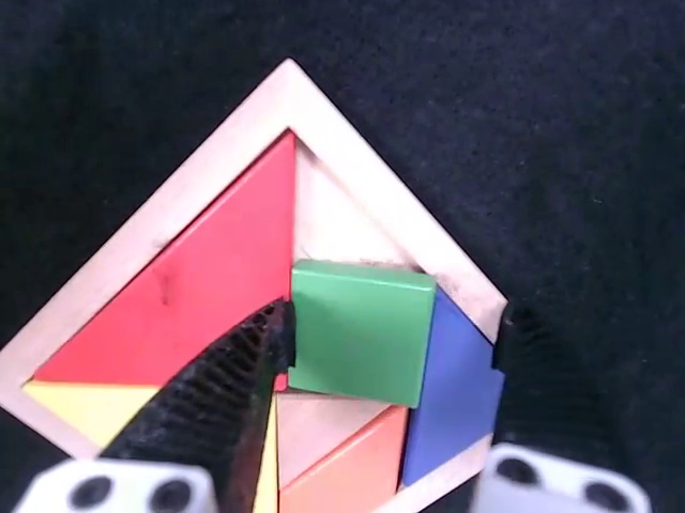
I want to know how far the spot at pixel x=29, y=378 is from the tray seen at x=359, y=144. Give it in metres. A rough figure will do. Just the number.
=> 0.11
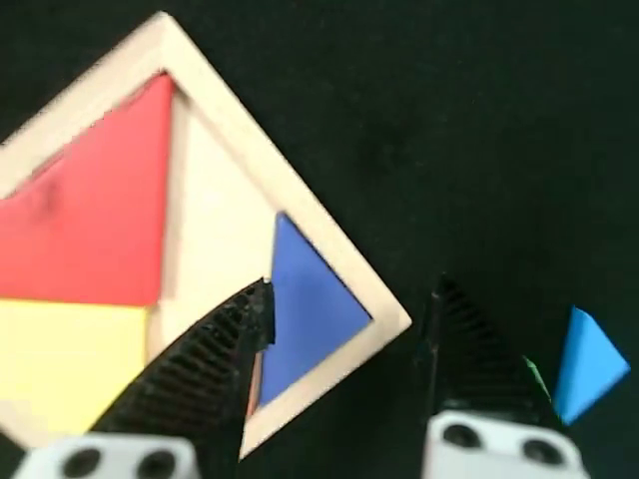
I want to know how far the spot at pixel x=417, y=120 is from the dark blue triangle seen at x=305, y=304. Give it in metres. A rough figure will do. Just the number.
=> 0.07
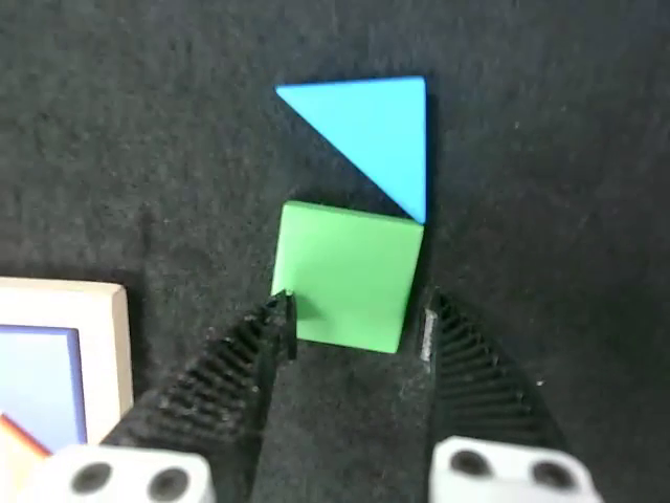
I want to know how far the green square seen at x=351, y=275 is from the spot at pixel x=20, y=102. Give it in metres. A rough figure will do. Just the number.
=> 0.09
